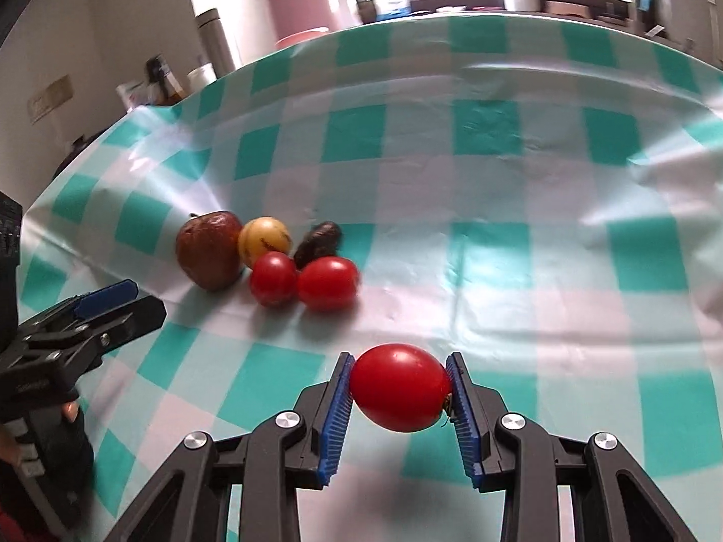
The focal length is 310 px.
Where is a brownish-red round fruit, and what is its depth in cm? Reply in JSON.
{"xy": [209, 259], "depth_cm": 20.5}
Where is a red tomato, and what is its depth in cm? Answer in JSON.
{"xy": [399, 387], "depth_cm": 9.9}
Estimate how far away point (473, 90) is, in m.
0.223
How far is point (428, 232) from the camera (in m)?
0.221
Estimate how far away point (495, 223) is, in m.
0.212
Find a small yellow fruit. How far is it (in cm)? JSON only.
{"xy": [262, 236], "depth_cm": 21.0}
